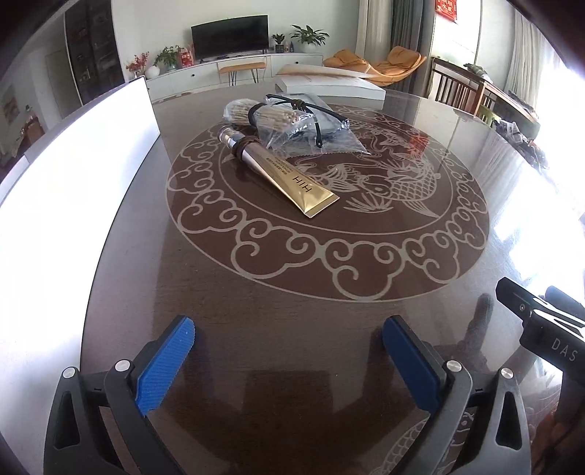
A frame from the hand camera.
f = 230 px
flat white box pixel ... (328, 80)
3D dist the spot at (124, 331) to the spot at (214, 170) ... 15.8 centimeters.
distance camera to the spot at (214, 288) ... 12.7 centimeters.
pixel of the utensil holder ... No utensil holder in this image.
